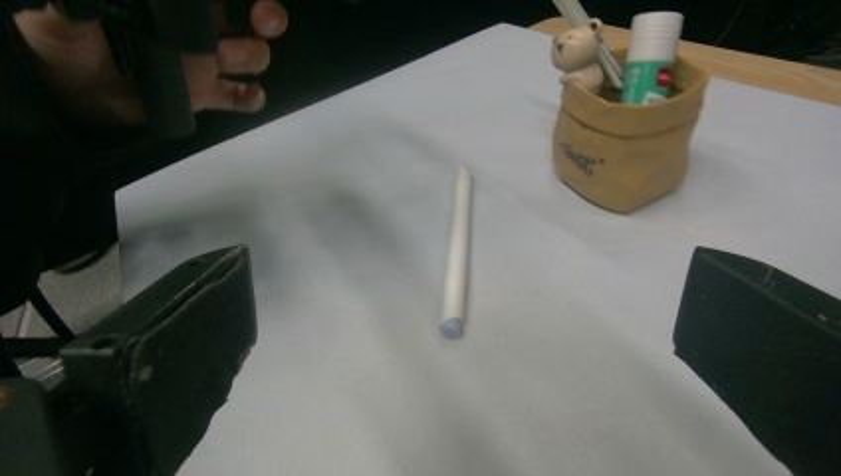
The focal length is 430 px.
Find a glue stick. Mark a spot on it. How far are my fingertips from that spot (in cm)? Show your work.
Where the fingertips would meet: pixel (454, 262), depth ≈ 11.2 cm
Glue stick: pixel (655, 26), depth ≈ 23.7 cm
Forward = object depth - fingertip depth = 23.7 - 11.2 = 12.5 cm
Right of the fingertips ≈ 12.1 cm
Down from the fingertips ≈ -12.3 cm
Straight-line distance = sqrt(forward^2 + right^2 + down^2) = sqrt(12.5^2 + 12.1^2 + (-12.3)^2) = 21.3 cm
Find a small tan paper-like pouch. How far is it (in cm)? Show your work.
Position in the image: (619, 143)
Opposite edges: (560, 114), (689, 144)
Size in pixels = sqrt((689 - 560)^2 + (144 - 114)^2) = 132 px
Real size ≈ 7.5 cm
Depth = focal length * real size / size in pixels = 430 * 7.5 / 132 = 24.4 cm
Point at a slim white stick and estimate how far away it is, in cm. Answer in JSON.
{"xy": [451, 328], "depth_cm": 22.7}
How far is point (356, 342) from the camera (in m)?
0.24
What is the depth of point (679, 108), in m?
0.23
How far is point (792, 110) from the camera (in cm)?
31.8
